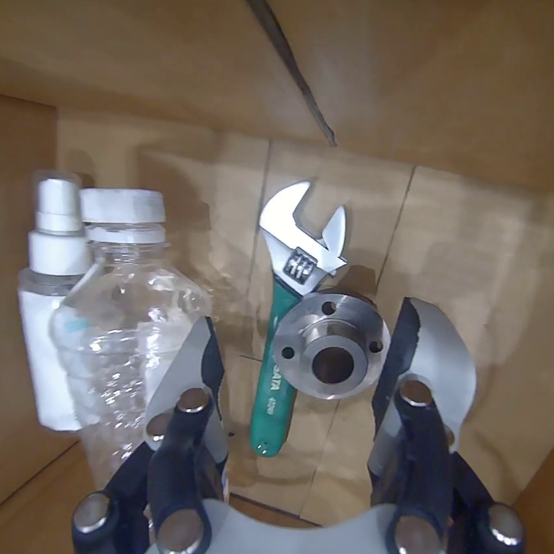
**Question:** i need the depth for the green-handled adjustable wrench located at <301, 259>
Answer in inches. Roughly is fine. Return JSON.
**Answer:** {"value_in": 5}

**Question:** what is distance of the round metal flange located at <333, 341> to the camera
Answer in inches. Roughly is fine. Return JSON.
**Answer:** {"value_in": 5}

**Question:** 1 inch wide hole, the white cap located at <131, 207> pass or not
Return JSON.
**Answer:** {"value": true}

